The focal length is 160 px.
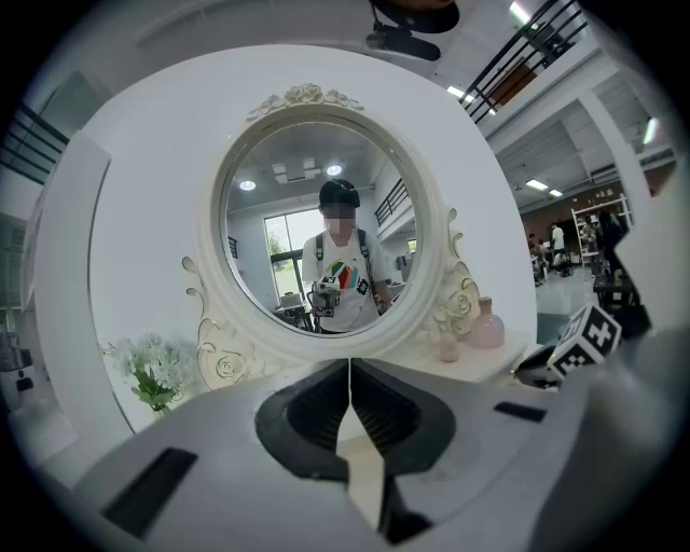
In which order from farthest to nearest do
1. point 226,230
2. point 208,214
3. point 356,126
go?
point 356,126 > point 226,230 > point 208,214

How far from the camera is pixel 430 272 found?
318 mm

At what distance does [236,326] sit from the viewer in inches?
10.03

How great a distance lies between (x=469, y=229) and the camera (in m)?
0.372

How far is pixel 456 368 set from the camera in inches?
9.92

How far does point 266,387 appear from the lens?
0.061 meters

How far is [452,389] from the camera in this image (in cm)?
5.5

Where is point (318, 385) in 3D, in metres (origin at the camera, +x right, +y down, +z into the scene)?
(-0.013, 0.053, 0.070)

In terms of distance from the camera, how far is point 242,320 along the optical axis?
0.256 m

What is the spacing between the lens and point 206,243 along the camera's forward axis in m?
0.250

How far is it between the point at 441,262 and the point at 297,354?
346 millimetres

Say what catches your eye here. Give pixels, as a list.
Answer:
- round framed mirror (318, 226)

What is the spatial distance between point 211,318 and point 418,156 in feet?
1.919

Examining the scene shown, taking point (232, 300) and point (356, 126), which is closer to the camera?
point (232, 300)

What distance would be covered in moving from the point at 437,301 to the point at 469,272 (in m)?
0.134

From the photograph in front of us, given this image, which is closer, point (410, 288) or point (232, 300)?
point (232, 300)

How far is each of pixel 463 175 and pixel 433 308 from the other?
0.439 meters

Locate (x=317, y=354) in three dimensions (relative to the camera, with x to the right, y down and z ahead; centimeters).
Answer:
(-5.2, 13.9, 27.4)
